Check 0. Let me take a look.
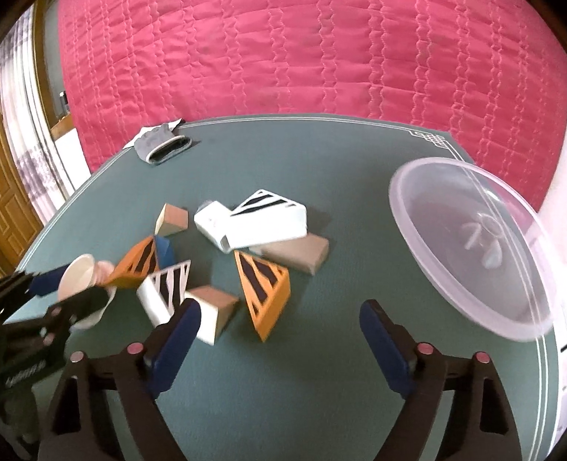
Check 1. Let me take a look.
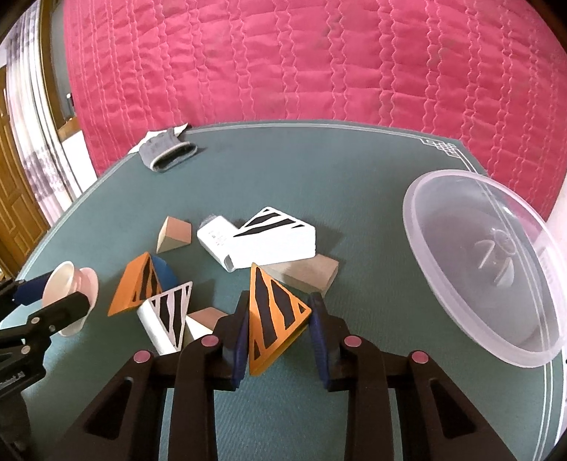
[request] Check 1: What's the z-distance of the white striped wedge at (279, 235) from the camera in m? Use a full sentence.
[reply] The photo places the white striped wedge at (279, 235) at a depth of 0.144 m.
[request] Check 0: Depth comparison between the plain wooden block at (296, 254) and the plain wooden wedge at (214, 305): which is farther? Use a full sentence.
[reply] As for the plain wooden block at (296, 254) and the plain wooden wedge at (214, 305), the farther away is the plain wooden block.
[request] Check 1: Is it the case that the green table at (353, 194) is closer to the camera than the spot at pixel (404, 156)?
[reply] Yep
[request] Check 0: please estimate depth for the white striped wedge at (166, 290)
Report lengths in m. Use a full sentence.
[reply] In camera coordinates, the white striped wedge at (166, 290) has a depth of 0.131 m.
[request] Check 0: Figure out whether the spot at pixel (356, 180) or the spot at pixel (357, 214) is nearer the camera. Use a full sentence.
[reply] Comparing the spot at pixel (357, 214) and the spot at pixel (356, 180), the smaller distance from the camera belongs to the spot at pixel (357, 214).
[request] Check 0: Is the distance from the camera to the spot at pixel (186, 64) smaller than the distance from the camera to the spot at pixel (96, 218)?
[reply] Nope
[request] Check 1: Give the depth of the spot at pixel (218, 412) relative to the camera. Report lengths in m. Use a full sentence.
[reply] The camera is separated from the spot at pixel (218, 412) by 0.100 m.
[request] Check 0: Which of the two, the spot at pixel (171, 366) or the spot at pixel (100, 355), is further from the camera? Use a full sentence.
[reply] Looking at the spot at pixel (171, 366) and the spot at pixel (100, 355), the one further back is the spot at pixel (100, 355).
